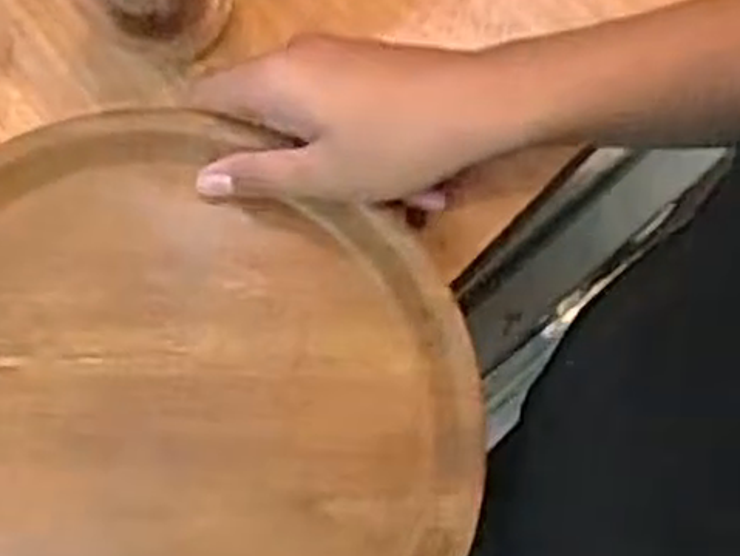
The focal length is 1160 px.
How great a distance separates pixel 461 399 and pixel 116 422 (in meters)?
0.156

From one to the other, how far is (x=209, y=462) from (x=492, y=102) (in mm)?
203

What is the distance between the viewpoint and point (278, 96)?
51.0 cm

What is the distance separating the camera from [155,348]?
0.532 meters

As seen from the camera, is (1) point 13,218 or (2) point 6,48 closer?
(1) point 13,218

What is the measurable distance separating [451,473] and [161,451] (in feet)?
0.431

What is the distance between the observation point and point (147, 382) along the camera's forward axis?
1.731 feet

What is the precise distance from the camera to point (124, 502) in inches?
20.44

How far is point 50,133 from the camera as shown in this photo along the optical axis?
1.764ft

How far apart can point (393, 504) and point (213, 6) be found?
258 millimetres

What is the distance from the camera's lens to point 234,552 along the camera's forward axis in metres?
0.516

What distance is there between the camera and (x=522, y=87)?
19.13 inches

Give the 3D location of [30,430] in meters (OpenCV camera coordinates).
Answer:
(-0.153, 0.069, 0.525)

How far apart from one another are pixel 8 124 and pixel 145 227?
0.106 meters

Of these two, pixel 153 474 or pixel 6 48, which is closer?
pixel 153 474

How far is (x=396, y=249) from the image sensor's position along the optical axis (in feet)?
1.705

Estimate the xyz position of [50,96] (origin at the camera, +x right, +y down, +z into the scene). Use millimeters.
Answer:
(-161, -91, 593)

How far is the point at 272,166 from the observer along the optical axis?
520 millimetres

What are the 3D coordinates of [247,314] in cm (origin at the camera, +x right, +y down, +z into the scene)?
(-5.6, 1.7, 53.3)
